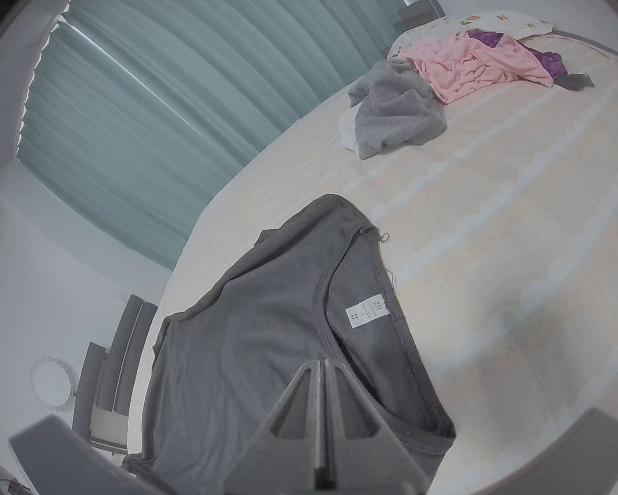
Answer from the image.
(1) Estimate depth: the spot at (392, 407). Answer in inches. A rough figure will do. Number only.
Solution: 4
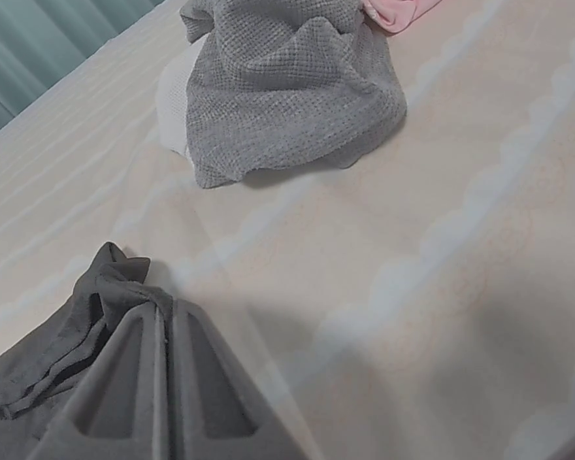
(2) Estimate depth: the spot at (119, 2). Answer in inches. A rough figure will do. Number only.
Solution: 39
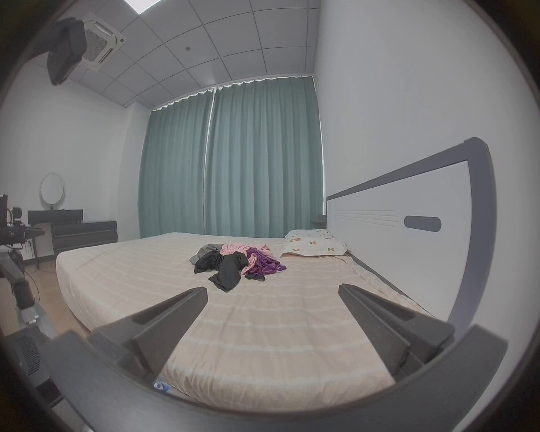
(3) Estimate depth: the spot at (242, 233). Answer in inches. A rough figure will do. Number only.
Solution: 79
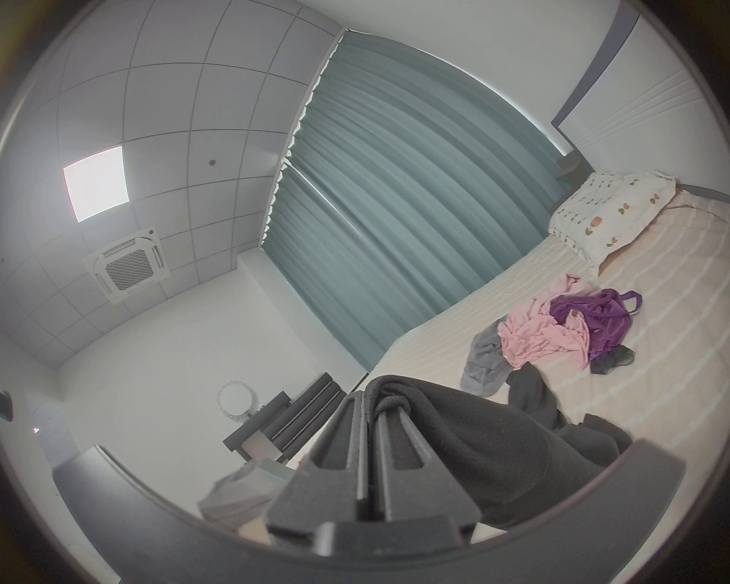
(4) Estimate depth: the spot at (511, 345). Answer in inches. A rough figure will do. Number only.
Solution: 18
